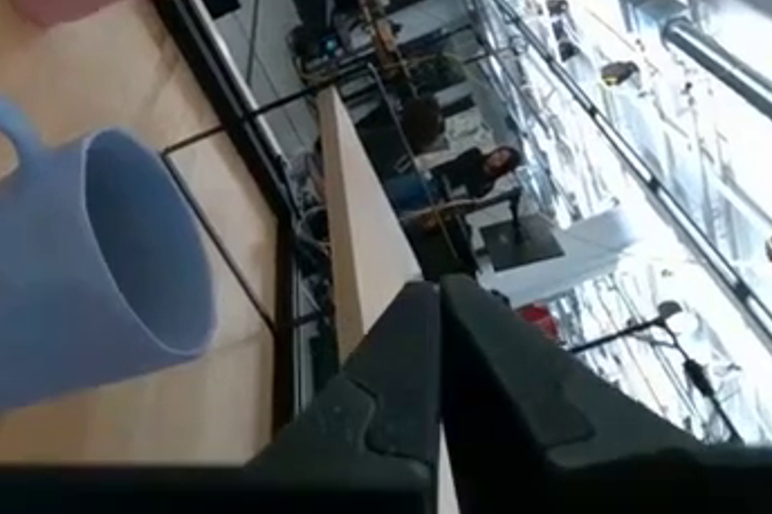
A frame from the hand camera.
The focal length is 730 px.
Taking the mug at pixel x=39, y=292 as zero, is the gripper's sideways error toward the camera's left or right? right
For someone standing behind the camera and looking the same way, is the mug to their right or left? left
